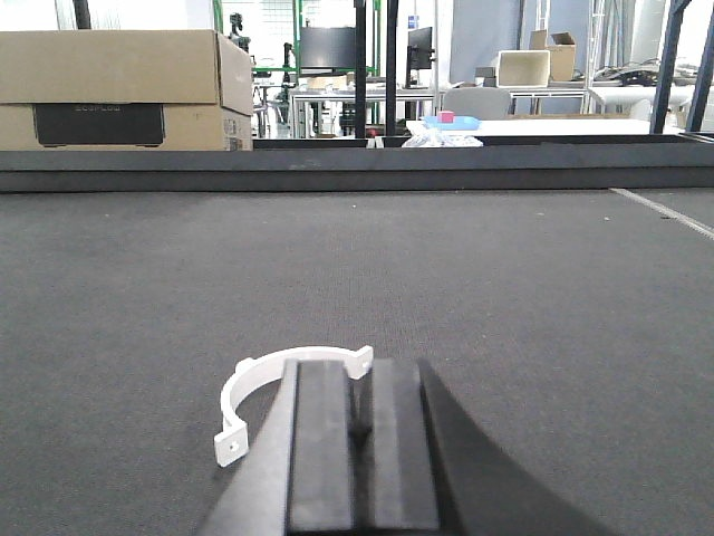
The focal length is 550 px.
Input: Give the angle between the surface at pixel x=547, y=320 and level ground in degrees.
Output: 0 degrees
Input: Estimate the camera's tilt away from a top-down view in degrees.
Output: 69 degrees
